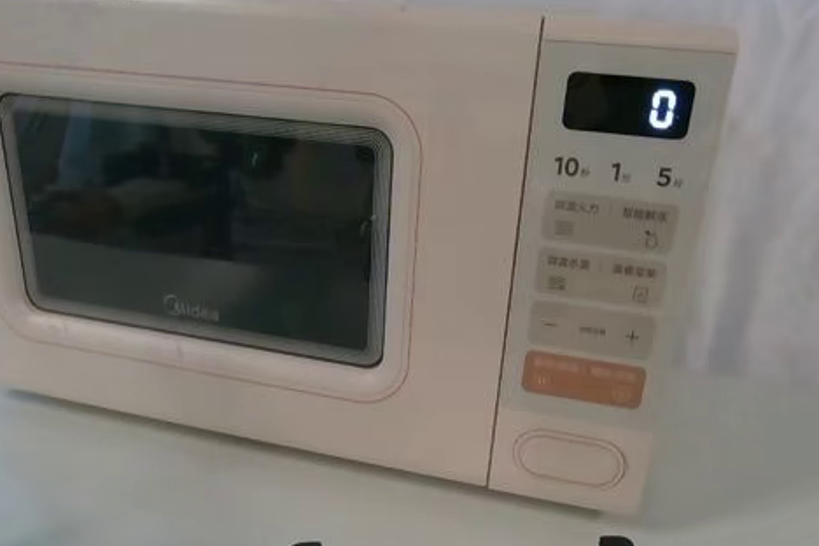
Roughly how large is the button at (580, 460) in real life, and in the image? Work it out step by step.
True size ≈ 5.6 cm
Edges: (514, 448), (623, 468)
Size in the image = √((623 − 514)² + (468 − 448)²) = 111 px
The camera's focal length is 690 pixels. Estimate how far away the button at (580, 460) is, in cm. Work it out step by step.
Depth = focal length × true size ÷ size in the image = 690 × 5.6 ÷ 111 = 34.8 cm
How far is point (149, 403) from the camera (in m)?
0.415
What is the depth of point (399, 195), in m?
0.332
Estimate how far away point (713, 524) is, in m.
0.387
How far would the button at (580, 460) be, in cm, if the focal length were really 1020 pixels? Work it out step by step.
Depth = focal length × true size ÷ size in the image = 1020 × 5.6 ÷ 111 = 51.5 cm
